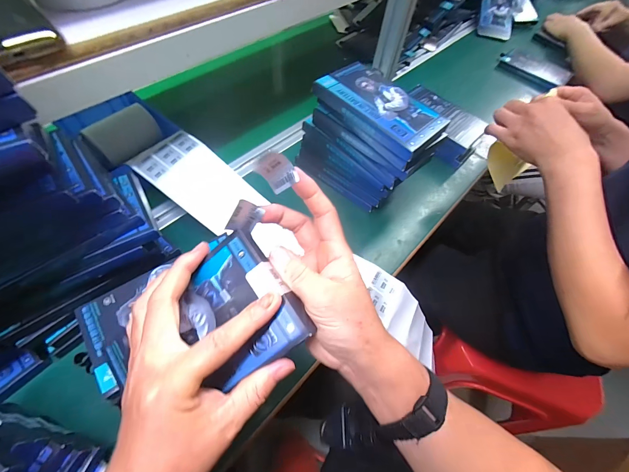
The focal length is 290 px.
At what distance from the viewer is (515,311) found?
0.521 m

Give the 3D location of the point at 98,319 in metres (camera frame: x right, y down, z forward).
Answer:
(-0.211, 0.082, 0.281)

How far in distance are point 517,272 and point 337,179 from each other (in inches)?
14.54

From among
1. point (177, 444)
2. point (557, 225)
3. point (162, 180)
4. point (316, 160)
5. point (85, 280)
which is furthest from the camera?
point (316, 160)

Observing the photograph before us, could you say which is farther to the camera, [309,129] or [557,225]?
[309,129]

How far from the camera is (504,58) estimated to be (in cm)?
73.8

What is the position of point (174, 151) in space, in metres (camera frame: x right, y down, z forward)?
(-0.209, -0.126, 0.429)

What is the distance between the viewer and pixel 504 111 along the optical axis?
1.295 feet

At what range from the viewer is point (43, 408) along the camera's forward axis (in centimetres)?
32.0

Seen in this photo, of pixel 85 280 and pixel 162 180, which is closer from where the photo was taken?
pixel 85 280

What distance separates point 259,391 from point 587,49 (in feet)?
3.406

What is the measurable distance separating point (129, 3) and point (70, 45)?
100 millimetres

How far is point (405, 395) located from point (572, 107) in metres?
0.541

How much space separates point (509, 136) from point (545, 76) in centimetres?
49.4

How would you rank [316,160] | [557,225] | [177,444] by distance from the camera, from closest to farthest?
[177,444]
[557,225]
[316,160]

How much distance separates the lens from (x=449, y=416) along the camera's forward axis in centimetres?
23.1

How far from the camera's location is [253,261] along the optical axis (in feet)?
0.700

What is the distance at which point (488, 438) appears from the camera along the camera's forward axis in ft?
0.758

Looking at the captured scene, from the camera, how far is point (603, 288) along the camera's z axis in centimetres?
30.1

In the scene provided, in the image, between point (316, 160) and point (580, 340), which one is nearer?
point (580, 340)

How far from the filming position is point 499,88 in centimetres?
68.1

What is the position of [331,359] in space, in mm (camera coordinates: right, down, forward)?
(14, 97, 226)

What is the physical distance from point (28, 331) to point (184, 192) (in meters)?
0.230
